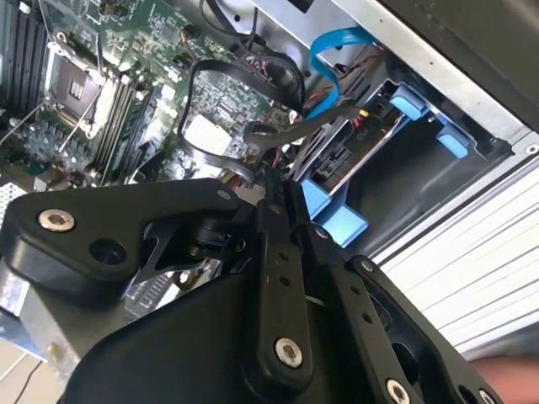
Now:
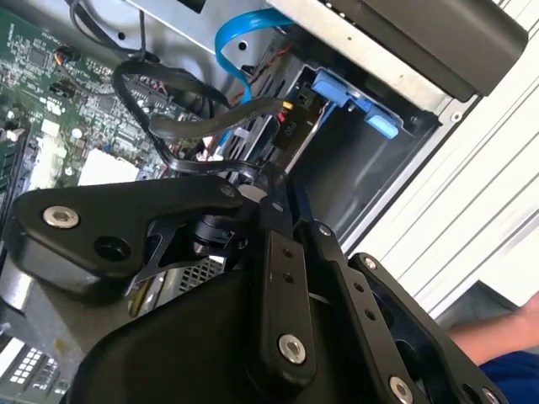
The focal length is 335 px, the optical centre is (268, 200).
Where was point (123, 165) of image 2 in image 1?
[219, 132]
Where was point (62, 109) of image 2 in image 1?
[179, 78]
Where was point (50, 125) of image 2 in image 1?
[168, 90]
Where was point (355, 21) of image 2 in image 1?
[440, 48]
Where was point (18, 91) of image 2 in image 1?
[149, 59]
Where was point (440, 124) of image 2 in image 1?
[513, 153]
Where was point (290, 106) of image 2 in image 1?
[366, 114]
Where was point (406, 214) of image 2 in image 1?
[483, 227]
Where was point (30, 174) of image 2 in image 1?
[147, 128]
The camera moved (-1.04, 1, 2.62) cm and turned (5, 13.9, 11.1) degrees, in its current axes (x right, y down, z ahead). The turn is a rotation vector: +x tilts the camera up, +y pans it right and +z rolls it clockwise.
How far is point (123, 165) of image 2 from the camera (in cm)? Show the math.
Match in image 1: (219, 132)
Lens distortion: small
With the camera's turn undone = (219, 132) rotated by (-5, -13.9, -11.1) degrees = (122, 178)
Parallax in y = 178 - 165 = 13 px
Pixels from centre = 178 - 200 = -22 px
Depth = (focal length × move down - pixels from centre × move ahead) / parallax = (335 × 1 - (-22) × 2.62) / 13 = (335 - (-57.64)) / 13 = 392.64 / 13 = 30.2 cm
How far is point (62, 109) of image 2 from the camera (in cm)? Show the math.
Match in image 1: (179, 78)
Lens distortion: small
With the camera's turn undone = (179, 78) rotated by (-5, -13.9, -11.1) degrees = (66, 128)
Parallax in y = 128 - 109 = 19 px
Pixels from centre = 128 - 200 = -72 px
Depth = (focal length × move down - pixels from centre × move ahead) / parallax = (335 × 1 - (-72) × 2.62) / 19 = (335 - (-188.64)) / 19 = 523.64 / 19 = 27.6 cm
